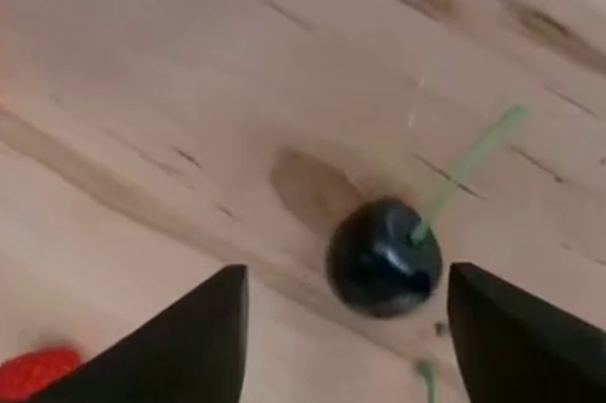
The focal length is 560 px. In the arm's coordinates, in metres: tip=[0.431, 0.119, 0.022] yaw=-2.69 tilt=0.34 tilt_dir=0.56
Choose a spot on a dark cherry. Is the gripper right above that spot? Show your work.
Dark cherry: pixel (385, 259)
Spot straight below the gripper: (370, 257)
Offset right in the picture ≈ 0.003 m
Offset up in the picture ≈ 0.000 m
Picture right, in the arm's axes = (cos(yaw), sin(yaw)) = (cos(-2.69), sin(-2.69)) = (-0.900, -0.436)
Picture up, in the arm's axes = (-sin(yaw), cos(yaw)) = (0.436, -0.900)
Move = offset right · picture right + offset up · picture up = 0.003 · (-0.900, -0.436) + 0.000 · (0.436, -0.900) = (-0.003, -0.001) m
Goal = tip + move = (0.431, 0.119) + (-0.003, -0.001) = (0.428, 0.118) m
Length of the move = √((-0.003)² + (-0.001)²) = 0.003 m
Lined up (within 0.02 m)? 0.003 < 0.02, so yes
